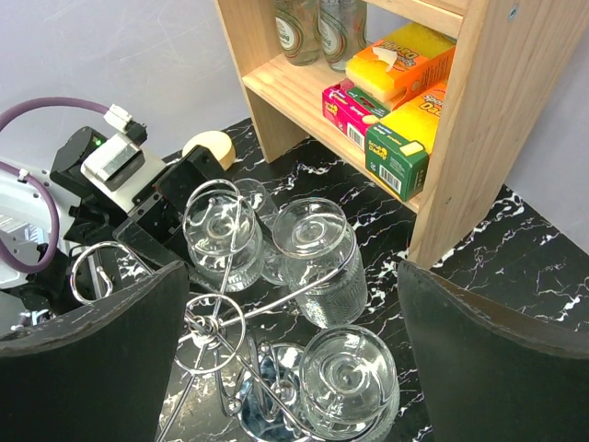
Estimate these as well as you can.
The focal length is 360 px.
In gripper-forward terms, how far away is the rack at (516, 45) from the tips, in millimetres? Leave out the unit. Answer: 202
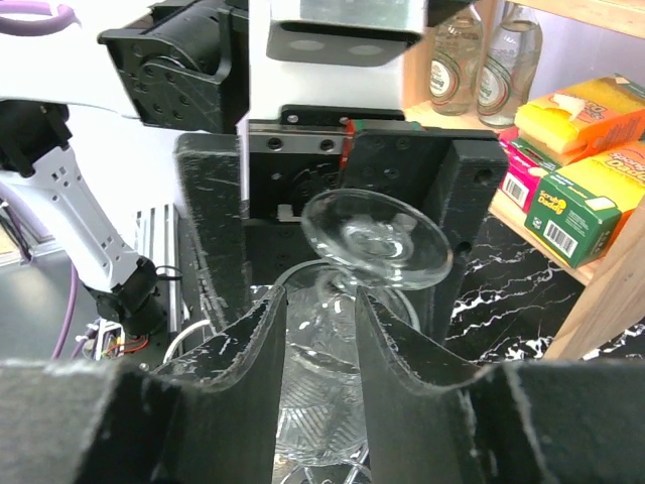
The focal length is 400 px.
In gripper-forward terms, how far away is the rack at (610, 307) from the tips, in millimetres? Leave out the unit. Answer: 139
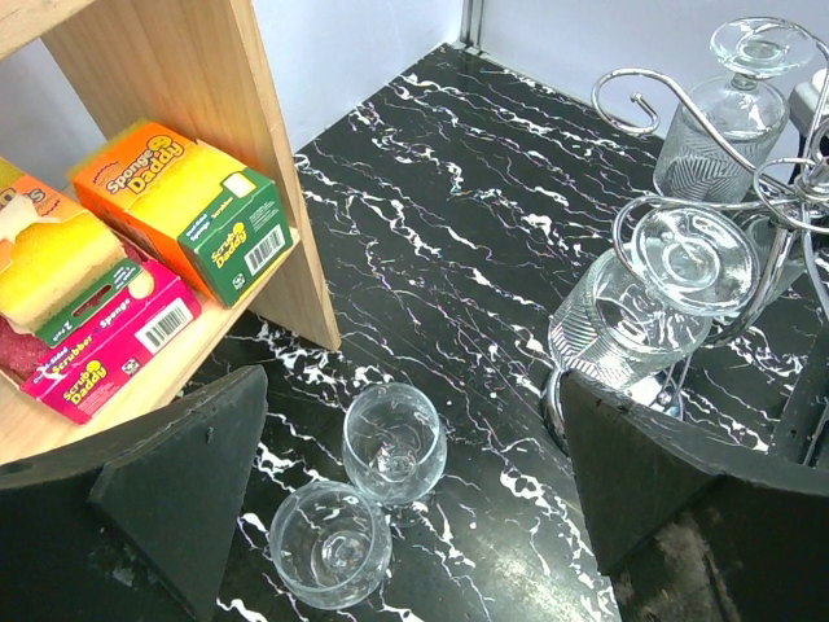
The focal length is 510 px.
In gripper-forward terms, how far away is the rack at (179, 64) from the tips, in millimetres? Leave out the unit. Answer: 230
